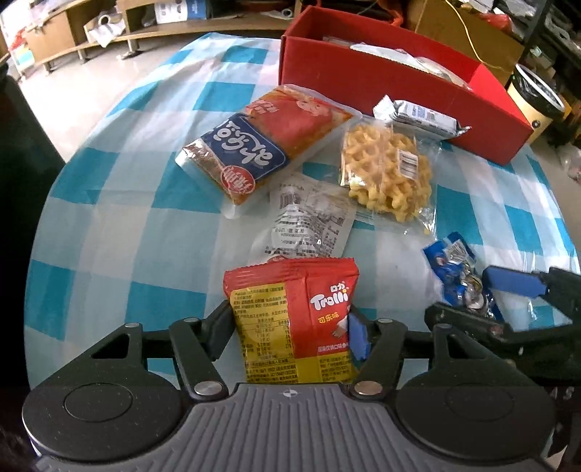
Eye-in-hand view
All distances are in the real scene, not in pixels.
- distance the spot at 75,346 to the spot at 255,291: 14.3 cm
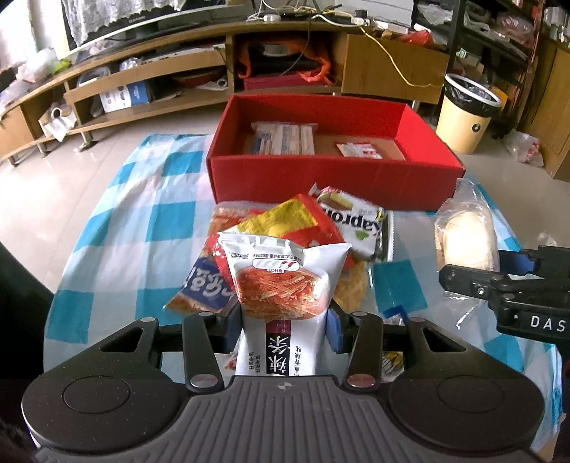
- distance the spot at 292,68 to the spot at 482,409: 105.1 cm
